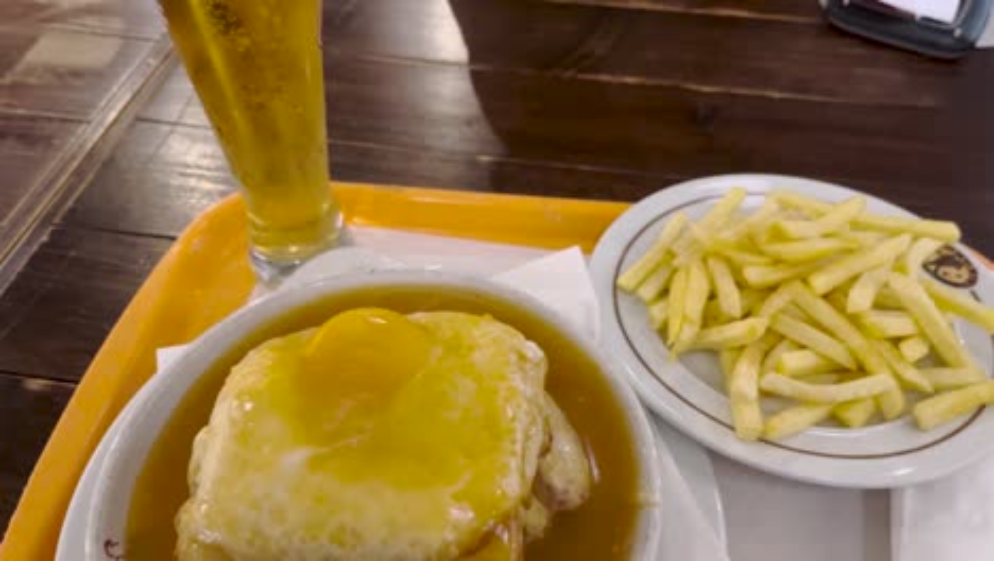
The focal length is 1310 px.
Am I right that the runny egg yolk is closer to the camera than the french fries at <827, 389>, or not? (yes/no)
Yes.
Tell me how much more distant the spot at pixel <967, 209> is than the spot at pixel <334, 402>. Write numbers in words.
Twenty-seven centimetres.
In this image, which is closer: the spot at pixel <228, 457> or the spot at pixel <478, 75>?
The spot at pixel <228, 457>.
